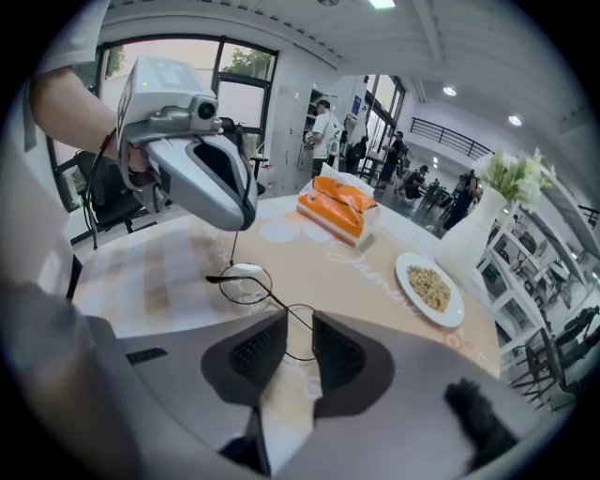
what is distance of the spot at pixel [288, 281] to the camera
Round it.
~0.16 m
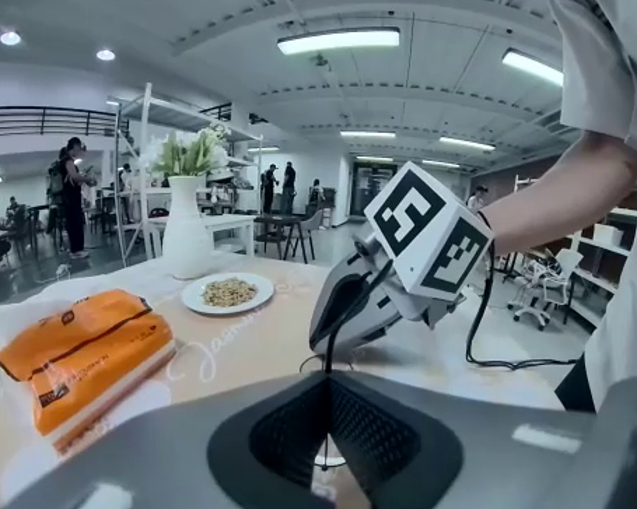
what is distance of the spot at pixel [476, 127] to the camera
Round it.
~3.56 m
